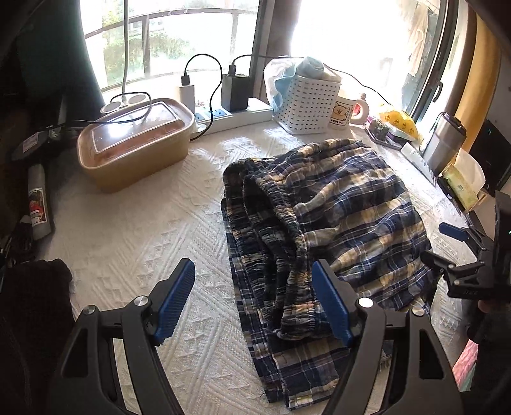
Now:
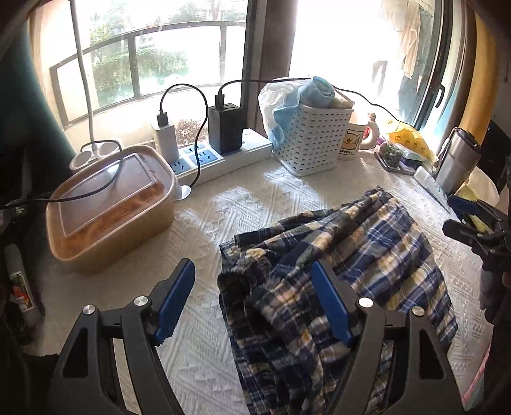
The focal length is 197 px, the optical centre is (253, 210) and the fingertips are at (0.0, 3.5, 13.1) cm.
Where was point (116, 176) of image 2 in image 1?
[145, 114]
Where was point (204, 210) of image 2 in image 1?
[213, 149]
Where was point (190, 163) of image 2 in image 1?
[204, 116]
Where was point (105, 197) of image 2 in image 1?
[133, 128]
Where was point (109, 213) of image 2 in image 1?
[136, 138]
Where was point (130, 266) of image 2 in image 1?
[147, 185]
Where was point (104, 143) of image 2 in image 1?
[134, 95]
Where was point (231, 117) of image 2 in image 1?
[241, 82]
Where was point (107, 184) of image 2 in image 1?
[137, 119]
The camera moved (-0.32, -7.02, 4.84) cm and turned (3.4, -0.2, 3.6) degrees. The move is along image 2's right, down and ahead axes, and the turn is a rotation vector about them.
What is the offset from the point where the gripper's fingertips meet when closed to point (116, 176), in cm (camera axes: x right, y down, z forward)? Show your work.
In image 1: (145, 114)
Lens distortion: too large to triangulate
Depth: about 17.6 cm
Right of the camera: about -15.1 cm
Down from the camera: about -3.8 cm
Offset = (right, down, depth) - fingertips = (-15.1, -3.8, 17.6) - (0.0, 3.5, 13.1) = (-15.1, -7.3, 4.5) cm
If I closed now, would that point be between the fingertips? no
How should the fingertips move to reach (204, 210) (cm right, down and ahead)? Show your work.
In image 1: (213, 149)
Lens distortion: too large to triangulate
Depth: about 23.8 cm
Right of the camera: about -6.1 cm
Down from the camera: about 0.0 cm
Offset = (right, down, depth) - fingertips = (-6.1, 0.0, 23.8) - (0.0, 3.5, 13.1) = (-6.1, -3.5, 10.7) cm
If I closed now, would that point be between the fingertips? no
